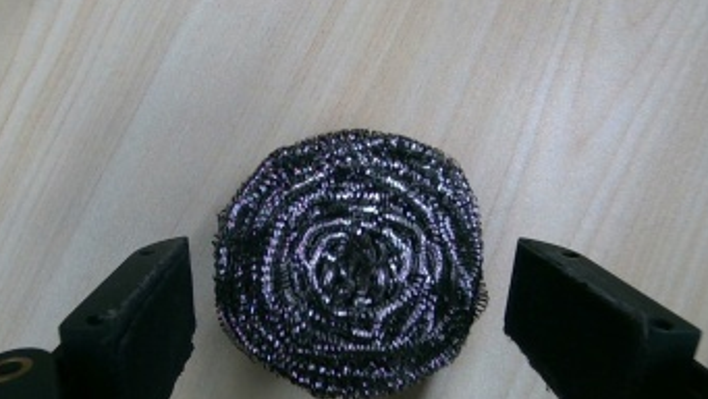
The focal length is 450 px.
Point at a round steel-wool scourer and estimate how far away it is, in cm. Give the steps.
Pixel: (349, 240)
Edge pixels: (214, 274), (479, 256)
Size in the image = sqrt((479 - 214)^2 + (274 - 256)^2) = 266 px
True size ≈ 5.4 cm
Distance = focal length * true size / size in the image = 450 * 5.4 / 266 = 9.1 cm
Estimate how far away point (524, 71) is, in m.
0.132
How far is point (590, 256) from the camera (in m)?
0.128
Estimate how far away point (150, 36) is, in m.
0.130
